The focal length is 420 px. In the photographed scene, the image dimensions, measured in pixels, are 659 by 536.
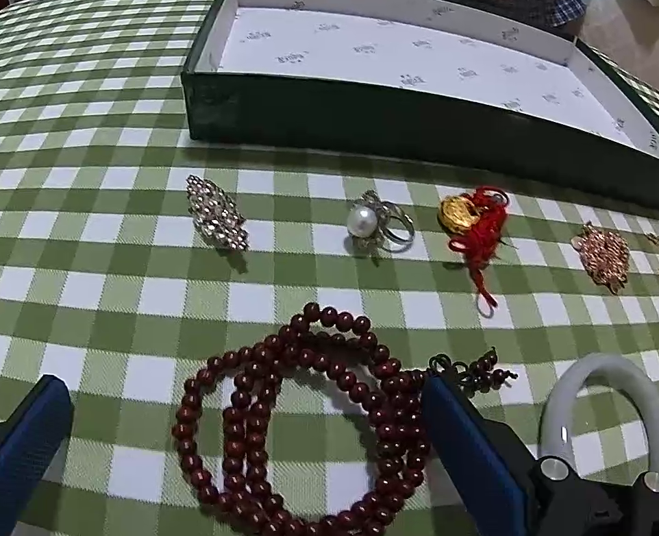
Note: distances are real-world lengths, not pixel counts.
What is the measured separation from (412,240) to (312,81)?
7.2cm

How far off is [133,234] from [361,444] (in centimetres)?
10.6

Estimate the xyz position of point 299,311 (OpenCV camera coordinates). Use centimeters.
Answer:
(-0.9, 1.4, 13.4)

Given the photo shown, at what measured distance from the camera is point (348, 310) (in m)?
0.137

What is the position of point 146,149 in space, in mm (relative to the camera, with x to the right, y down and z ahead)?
(-80, -54, 171)

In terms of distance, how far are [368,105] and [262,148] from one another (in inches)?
2.02

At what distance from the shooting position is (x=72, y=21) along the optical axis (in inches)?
10.72

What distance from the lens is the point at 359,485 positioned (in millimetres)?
103

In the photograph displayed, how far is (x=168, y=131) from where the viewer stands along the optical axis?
0.595ft

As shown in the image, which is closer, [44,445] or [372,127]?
[44,445]

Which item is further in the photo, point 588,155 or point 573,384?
point 588,155

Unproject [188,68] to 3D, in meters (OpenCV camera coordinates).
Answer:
(-0.055, -0.083, 0.154)

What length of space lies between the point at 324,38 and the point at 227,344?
9.40 inches

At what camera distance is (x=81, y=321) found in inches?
4.60

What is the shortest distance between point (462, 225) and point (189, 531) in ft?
0.464

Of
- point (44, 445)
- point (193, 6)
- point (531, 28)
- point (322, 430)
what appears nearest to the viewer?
point (44, 445)

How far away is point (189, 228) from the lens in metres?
0.147

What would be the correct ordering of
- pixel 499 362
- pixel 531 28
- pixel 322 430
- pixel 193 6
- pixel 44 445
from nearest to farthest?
pixel 44 445 → pixel 322 430 → pixel 499 362 → pixel 193 6 → pixel 531 28

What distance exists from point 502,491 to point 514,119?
15.6cm

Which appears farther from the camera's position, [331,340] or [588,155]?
[588,155]

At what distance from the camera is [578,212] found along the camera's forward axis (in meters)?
0.196

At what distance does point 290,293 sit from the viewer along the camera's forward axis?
13.8cm

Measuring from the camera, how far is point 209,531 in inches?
3.49
